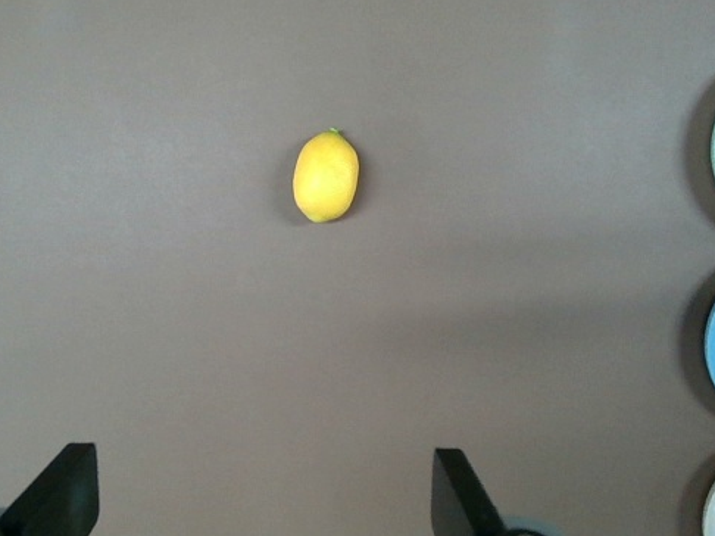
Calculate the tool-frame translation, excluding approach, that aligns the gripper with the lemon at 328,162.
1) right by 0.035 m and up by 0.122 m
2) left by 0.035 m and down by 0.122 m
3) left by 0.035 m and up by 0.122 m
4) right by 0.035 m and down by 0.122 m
1) right by 0.035 m and up by 0.122 m
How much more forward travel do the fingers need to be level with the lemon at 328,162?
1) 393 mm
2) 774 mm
1) 393 mm
